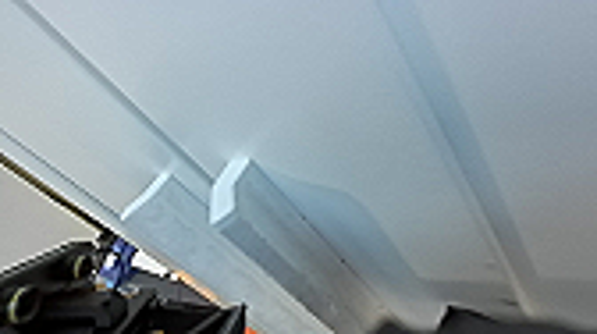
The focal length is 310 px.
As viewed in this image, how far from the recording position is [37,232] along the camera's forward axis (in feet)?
5.348

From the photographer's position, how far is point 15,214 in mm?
1585

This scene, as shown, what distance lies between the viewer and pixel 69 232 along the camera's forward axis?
5.587ft
